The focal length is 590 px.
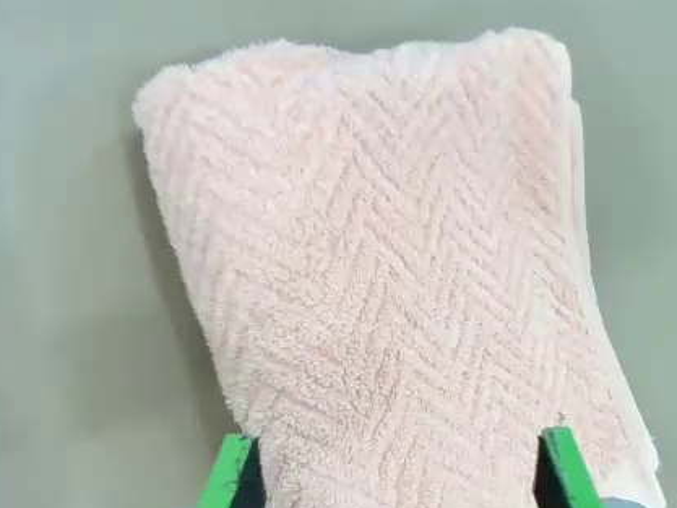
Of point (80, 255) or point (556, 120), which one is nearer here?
point (80, 255)

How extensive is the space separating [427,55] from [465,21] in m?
0.14

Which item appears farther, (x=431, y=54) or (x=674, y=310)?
(x=674, y=310)

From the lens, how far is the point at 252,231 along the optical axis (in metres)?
0.20

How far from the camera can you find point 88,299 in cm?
20.7

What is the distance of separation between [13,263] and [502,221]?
19.7cm

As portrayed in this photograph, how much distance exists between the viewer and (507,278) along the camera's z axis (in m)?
0.24

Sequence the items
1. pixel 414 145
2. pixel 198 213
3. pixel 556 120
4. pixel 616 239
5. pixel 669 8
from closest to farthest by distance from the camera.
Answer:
pixel 198 213
pixel 414 145
pixel 556 120
pixel 616 239
pixel 669 8

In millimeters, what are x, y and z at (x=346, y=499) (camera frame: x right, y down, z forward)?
(2, 88, 199)

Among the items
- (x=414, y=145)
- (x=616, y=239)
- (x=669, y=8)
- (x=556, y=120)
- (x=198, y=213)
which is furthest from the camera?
(x=669, y=8)

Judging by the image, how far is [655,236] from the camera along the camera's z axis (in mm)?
431

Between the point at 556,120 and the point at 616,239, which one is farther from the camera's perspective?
the point at 616,239

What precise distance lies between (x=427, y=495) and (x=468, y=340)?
0.209ft

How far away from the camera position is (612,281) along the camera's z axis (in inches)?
15.10

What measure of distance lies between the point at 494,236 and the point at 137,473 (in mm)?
173

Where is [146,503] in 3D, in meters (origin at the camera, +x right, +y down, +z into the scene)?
(-0.075, 0.093, 0.202)

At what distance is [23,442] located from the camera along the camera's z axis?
184mm

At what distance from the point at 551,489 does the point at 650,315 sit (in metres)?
0.35

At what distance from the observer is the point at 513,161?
0.821 feet

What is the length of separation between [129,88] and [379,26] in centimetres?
14.7

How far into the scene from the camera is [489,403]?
0.23 m

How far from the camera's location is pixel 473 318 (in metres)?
0.23

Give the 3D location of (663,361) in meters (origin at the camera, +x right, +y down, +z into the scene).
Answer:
(0.254, 0.082, 0.408)
